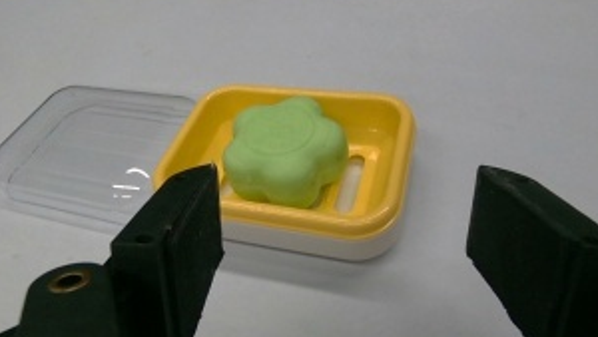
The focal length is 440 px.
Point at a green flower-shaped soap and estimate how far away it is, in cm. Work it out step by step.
Pixel: (286, 150)
Edge pixels: (232, 141), (348, 159)
Apparent size = √((348 - 232)² + (159 - 141)²) = 117 px
Real size ≈ 6.0 cm
Depth = focal length · real size / apparent size = 440 · 6.0 / 117 = 22.6 cm
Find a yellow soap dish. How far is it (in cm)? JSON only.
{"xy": [389, 166], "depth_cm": 22.5}
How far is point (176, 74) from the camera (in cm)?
35.2
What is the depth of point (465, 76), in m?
0.30
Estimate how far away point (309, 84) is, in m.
0.32
